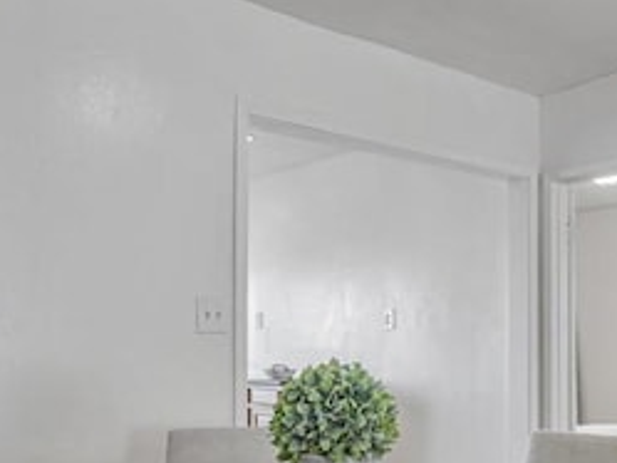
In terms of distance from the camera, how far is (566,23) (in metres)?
3.30

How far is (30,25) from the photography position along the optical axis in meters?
2.61

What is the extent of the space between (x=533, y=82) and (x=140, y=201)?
218cm

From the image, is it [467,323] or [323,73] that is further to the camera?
[467,323]

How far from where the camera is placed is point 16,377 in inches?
95.4

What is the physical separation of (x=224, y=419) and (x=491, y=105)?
2.11 meters

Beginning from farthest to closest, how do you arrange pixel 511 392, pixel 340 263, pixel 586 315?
pixel 586 315 > pixel 340 263 > pixel 511 392

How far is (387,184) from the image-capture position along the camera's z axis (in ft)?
16.3

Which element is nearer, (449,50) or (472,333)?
(449,50)

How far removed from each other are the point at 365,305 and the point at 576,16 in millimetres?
2364

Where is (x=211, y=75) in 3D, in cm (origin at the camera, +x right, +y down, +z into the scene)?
(-35, -55, 299)

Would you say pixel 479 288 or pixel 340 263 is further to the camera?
pixel 340 263

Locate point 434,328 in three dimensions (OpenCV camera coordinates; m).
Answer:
(0.72, 0.56, 4.51)

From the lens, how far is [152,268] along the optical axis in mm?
2759

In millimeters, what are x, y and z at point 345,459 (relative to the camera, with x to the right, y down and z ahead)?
(78, 480, 1629)

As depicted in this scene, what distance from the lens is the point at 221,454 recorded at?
2.37 metres

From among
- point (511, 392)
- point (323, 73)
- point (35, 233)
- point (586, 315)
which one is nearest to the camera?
point (35, 233)

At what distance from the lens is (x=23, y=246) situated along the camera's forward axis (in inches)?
98.2

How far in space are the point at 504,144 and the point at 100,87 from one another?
6.94 feet

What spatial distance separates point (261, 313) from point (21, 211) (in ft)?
12.1

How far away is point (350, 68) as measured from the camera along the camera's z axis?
3.43 m

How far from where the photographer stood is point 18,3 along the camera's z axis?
8.50 ft

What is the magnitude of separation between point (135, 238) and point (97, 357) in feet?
1.38
